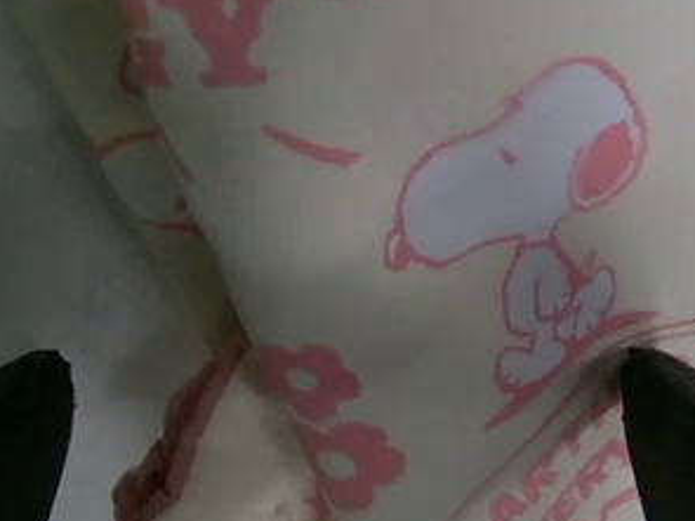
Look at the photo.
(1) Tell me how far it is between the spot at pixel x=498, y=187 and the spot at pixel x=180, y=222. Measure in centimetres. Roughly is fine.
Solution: Roughly 5 cm.
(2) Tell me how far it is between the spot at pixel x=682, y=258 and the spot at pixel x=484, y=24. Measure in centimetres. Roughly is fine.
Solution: Roughly 5 cm.
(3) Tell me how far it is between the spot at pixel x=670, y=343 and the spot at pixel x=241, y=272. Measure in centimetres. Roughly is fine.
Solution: Roughly 6 cm.
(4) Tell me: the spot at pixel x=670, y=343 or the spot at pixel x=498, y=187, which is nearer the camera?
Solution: The spot at pixel x=498, y=187.
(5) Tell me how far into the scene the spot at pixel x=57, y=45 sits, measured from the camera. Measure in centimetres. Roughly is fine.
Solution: Roughly 12 cm.
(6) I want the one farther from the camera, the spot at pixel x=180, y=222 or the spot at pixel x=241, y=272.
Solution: The spot at pixel x=180, y=222.
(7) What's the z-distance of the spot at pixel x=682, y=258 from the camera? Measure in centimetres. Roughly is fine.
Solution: Roughly 12 cm.
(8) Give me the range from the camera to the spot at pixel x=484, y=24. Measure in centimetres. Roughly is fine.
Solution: Roughly 9 cm.
